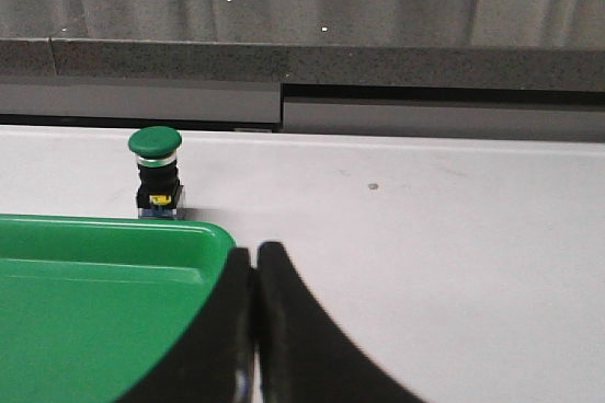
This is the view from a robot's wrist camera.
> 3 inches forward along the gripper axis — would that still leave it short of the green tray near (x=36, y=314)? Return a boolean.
true
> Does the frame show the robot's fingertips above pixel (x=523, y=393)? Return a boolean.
true
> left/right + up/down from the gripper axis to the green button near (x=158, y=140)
2.8 inches to the left, then 2.6 inches down
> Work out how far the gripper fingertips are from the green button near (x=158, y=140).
approximately 11.0 inches
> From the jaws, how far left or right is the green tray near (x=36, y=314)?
5.5 inches to the left
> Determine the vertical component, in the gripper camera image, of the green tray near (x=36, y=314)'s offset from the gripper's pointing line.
6.0 inches down
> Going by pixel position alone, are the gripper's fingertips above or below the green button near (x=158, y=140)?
below
